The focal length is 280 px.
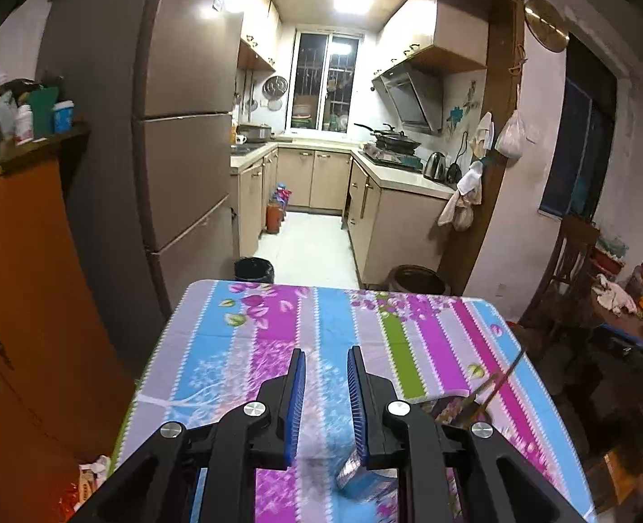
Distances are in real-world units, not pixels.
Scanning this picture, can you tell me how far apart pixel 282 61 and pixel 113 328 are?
10.515 feet

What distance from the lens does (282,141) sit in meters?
2.875

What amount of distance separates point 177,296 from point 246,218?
110.6 centimetres

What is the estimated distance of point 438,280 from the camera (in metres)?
1.615

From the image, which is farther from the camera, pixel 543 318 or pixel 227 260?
pixel 543 318

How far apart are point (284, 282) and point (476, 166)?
1.458m

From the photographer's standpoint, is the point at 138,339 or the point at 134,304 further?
the point at 138,339

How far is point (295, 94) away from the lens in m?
2.973

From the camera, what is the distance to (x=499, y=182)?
119.6 cm

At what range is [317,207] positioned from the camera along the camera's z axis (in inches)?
124.33

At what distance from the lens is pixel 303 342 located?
48.6 cm

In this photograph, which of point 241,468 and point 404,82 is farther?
point 404,82

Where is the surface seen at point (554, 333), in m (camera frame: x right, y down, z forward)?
(1.480, 0.422, 1.250)

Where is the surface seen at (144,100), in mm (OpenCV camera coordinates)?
(-403, -378, 460)

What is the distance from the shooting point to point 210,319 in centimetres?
50.6

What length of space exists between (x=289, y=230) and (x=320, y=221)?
433 mm

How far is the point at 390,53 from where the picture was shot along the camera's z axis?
196.9 centimetres
